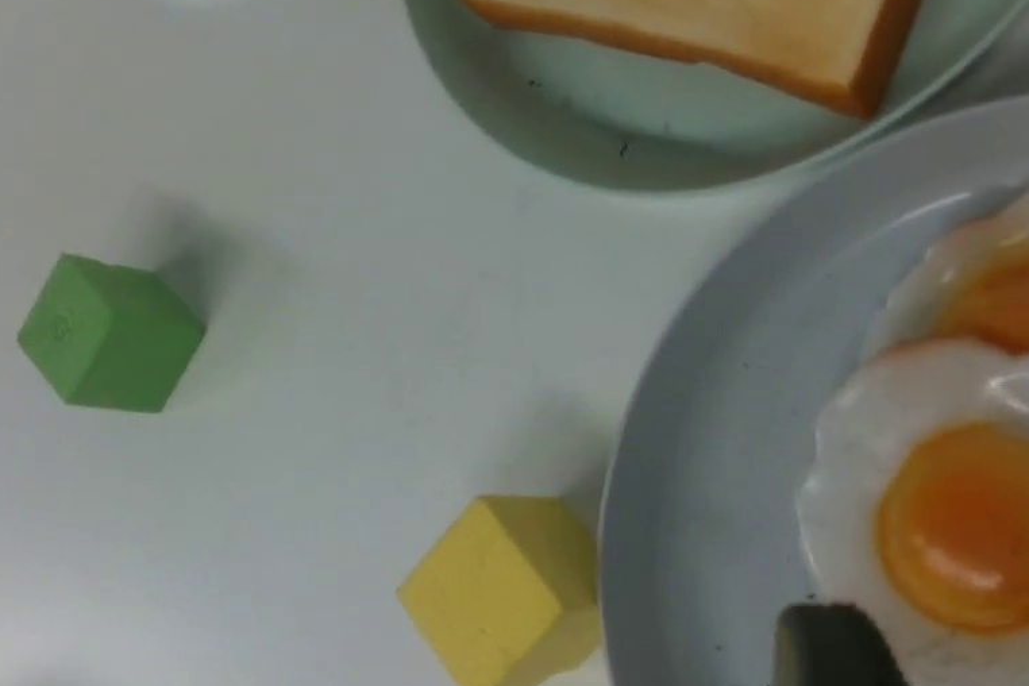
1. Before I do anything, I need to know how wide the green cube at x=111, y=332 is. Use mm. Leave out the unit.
49
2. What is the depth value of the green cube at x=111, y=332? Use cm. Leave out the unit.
36.4
